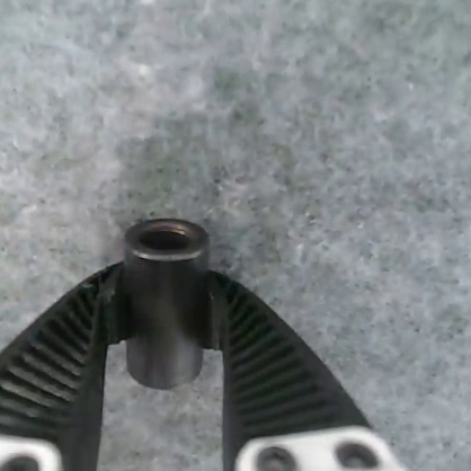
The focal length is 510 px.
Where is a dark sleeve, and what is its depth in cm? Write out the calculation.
Pixel: (167, 325)
Opposite edges: (167, 219), (167, 389)
Size in the image = 389 - 219 = 170 px
True size ~ 3.8 cm
Depth = focal length * true size / size in the image = 510 * 3.8 / 170 = 11.4 cm
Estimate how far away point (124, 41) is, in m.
0.109
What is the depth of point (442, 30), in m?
0.111
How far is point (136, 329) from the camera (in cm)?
11.1
